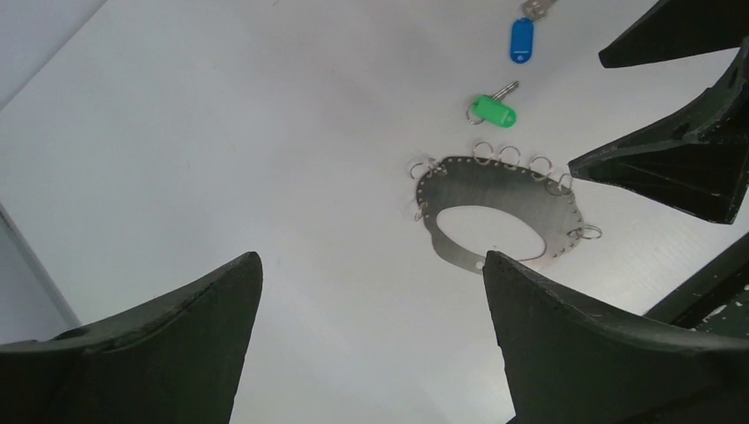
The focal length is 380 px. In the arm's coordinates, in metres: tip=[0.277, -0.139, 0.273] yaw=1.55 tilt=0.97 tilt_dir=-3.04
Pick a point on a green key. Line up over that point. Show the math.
Green key: pixel (487, 108)
Going straight down, the gripper lands at: (418, 249)
Error right in the image ≈ 0.075 m
Error up in the image ≈ 0.147 m
Image right, in the arm's axes = (cos(yaw), sin(yaw)) = (cos(1.55), sin(1.55)) = (0.021, 1.000)
Image up, in the arm's axes = (-sin(yaw), cos(yaw)) = (-1.000, 0.021)
Move = error right · image right + error up · image up = 0.075 · (0.021, 1.000) + 0.147 · (-1.000, 0.021) = (-0.145, 0.078) m
New position = tip + move = (0.277, -0.139) + (-0.145, 0.078) = (0.132, -0.061) m
Distance to move = √((-0.145)² + 0.078²) = 0.165 m
Lined up to begin with (within 0.02 m)? 0.165 ≥ 0.02, so no
